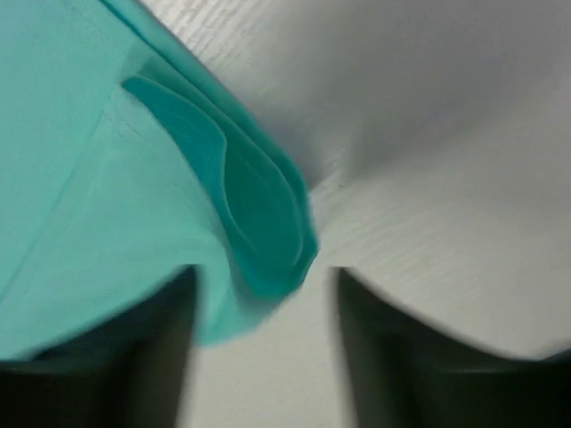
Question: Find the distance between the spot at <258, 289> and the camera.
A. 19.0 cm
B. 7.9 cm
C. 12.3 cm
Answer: A.

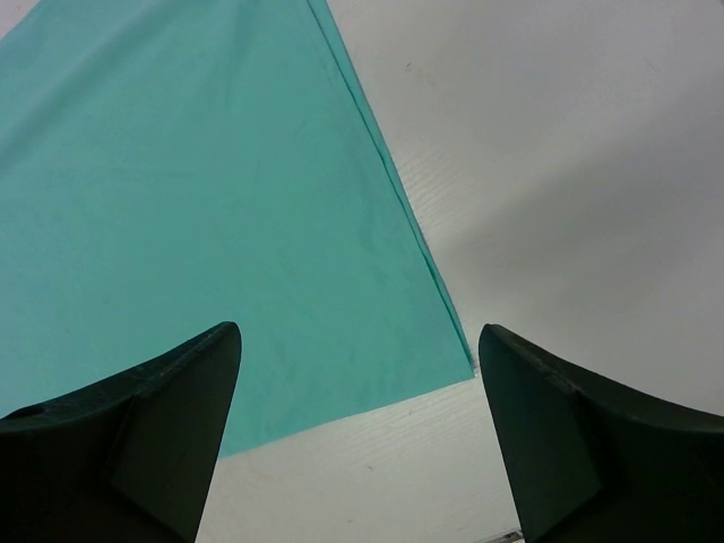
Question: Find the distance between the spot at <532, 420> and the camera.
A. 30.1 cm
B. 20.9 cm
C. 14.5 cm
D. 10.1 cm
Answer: D.

